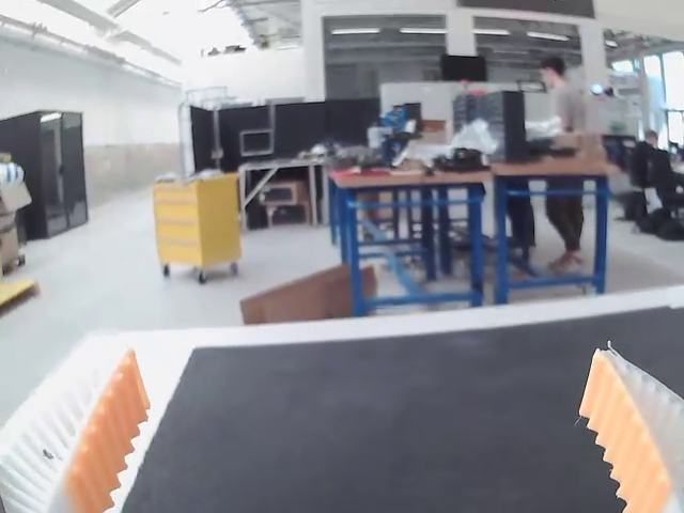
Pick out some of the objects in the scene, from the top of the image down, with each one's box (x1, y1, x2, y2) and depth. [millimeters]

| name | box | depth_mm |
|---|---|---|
| black monitor | [440, 55, 487, 82] | 7009 |
| black partition panel | [325, 98, 380, 144] | 6853 |
| black partition panel | [275, 103, 326, 158] | 6880 |
| black partition panel | [218, 106, 273, 171] | 6897 |
| blue machine | [380, 106, 409, 166] | 3617 |
| black partition panel | [190, 107, 215, 171] | 6755 |
| black server cabinet | [0, 111, 89, 240] | 6109 |
| black partition panel | [0, 112, 48, 239] | 5682 |
| gray metal table | [238, 159, 329, 231] | 6183 |
| blue metal workbench | [494, 164, 610, 305] | 3855 |
| yellow tool cabinet | [154, 173, 242, 284] | 4209 |
| blue metal workbench | [329, 173, 488, 316] | 2953 |
| cardboard box | [260, 181, 309, 206] | 6276 |
| cardboard box | [0, 183, 31, 266] | 4881 |
| cardboard box | [266, 202, 310, 228] | 6413 |
| cardboard box | [240, 265, 377, 325] | 2965 |

